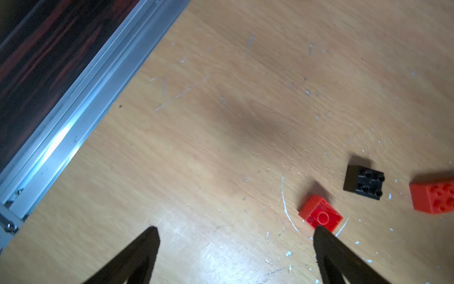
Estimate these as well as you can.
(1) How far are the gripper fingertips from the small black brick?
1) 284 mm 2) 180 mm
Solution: 2)
